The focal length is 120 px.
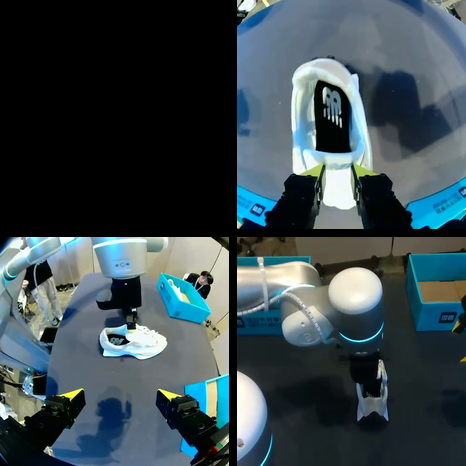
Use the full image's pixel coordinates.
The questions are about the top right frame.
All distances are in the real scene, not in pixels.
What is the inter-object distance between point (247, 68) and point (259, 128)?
159mm

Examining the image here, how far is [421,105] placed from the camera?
214 millimetres

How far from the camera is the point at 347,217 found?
10.71 inches

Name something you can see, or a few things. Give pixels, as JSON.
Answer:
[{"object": "white tongue", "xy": [338, 190]}]

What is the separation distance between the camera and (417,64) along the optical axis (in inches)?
7.89

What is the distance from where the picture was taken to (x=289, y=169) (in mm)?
235

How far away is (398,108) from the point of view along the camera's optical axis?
215 mm

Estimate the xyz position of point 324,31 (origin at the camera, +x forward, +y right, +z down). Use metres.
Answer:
(0.186, -0.049, -0.167)

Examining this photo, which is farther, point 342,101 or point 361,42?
point 361,42

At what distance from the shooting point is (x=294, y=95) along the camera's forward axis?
0.391ft

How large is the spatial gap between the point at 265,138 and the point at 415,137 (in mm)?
347

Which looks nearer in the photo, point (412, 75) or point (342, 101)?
point (342, 101)

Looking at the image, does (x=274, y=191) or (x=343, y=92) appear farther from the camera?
(x=274, y=191)

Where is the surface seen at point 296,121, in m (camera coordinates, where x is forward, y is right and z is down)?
(0.133, -0.068, 0.008)

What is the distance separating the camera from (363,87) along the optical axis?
0.680 feet

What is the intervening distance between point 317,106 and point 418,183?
0.33 meters

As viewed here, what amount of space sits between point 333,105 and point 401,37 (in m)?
0.20

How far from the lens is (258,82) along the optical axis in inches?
7.76
